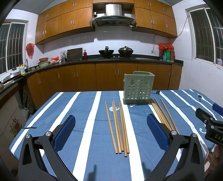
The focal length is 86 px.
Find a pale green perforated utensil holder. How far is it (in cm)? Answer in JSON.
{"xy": [137, 87], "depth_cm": 36.0}
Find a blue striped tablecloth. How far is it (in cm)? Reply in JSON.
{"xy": [83, 111], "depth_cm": 34.5}
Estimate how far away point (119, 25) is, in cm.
161.2
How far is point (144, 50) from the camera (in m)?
1.86
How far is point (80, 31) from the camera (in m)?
1.50
